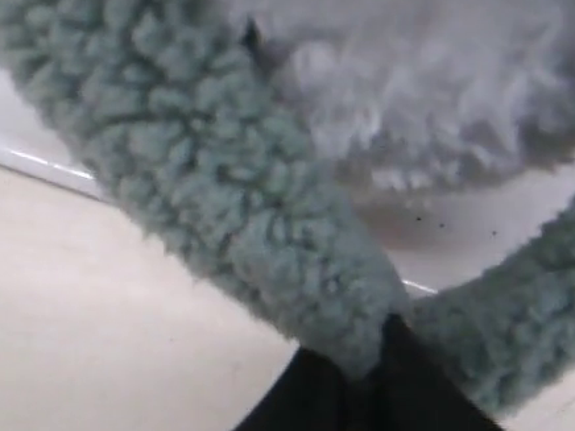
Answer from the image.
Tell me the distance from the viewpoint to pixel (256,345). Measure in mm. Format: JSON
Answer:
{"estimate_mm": 163}
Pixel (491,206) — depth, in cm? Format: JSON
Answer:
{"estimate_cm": 16}
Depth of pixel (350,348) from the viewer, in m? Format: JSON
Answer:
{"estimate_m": 0.10}
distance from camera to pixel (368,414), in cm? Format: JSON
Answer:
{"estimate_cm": 11}
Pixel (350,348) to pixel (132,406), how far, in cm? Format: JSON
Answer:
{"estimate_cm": 8}
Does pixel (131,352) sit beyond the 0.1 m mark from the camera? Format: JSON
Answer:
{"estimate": true}
